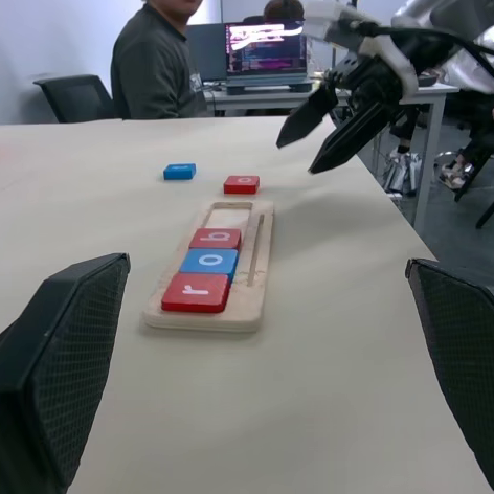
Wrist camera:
If the robot picked up the blue block near (175, 172) and carried it to the red block near (192, 292), would that object end up farther from the camera or closer to it than where it started? -> closer
Suppose the fingers open to 20 millimeters. Is the red block near (192, 292) too wide to slip between them? -> Yes.
On the screen, to get to the blue block near (175, 172), which vertical direction does the pale wooden tray near (243, 315) need to take? -> up
Hey, how would you shift the red block near (192, 292) so it ends up where the pale wooden tray near (243, 315) is? Use the camera's left/right, up/down and forward/back. Give it in millimetres. Roughly is fine. -> right by 25, down by 10, back by 9
